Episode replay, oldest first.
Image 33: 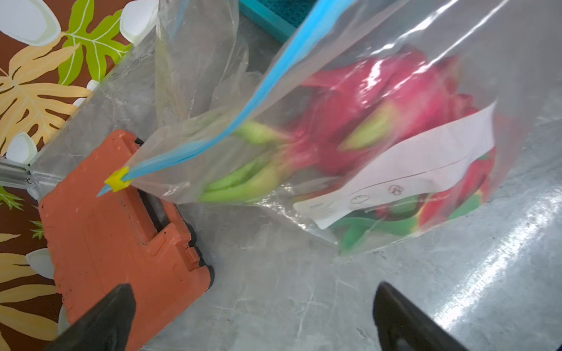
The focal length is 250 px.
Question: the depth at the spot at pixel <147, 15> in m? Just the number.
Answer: 0.480

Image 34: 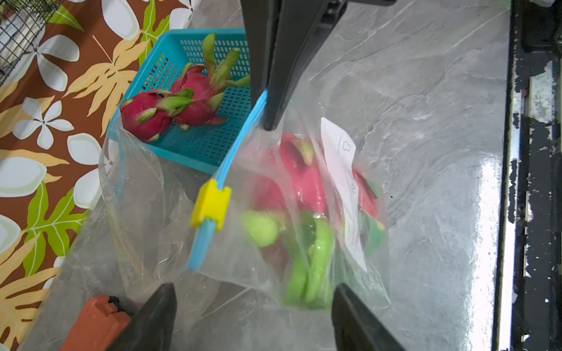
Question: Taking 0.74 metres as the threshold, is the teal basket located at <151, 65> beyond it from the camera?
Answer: No

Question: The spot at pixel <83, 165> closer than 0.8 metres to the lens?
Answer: Yes

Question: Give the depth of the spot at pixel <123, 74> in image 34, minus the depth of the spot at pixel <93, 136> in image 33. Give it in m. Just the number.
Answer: 0.128

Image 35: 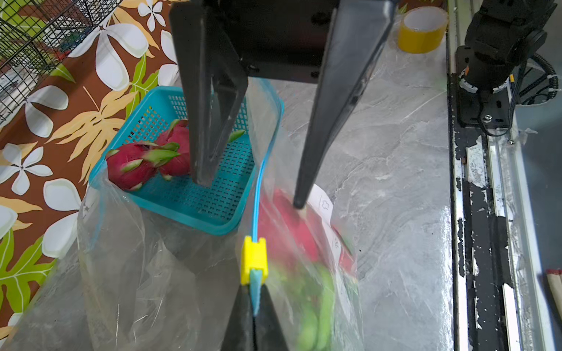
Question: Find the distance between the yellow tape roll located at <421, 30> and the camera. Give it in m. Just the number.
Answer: 0.557

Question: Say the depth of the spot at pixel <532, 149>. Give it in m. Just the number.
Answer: 0.442

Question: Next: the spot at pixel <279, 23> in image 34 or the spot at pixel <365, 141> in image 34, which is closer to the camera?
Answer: spot at pixel <279, 23> in image 34

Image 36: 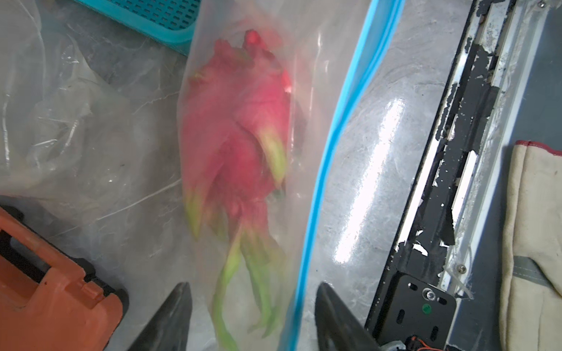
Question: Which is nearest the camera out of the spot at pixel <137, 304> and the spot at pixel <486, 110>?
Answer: spot at pixel <137, 304>

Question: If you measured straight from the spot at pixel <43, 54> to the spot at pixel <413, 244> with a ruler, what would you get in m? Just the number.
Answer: 0.447

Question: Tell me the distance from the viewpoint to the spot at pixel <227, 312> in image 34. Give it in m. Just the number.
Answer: 0.383

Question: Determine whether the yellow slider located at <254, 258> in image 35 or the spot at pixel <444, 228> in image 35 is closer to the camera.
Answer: yellow slider located at <254, 258> in image 35

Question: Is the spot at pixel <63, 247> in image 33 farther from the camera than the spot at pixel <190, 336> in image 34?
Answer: No

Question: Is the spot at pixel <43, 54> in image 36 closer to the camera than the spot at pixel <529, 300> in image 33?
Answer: Yes

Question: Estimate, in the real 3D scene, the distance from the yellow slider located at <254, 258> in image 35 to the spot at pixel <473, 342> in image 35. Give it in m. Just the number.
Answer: 0.387

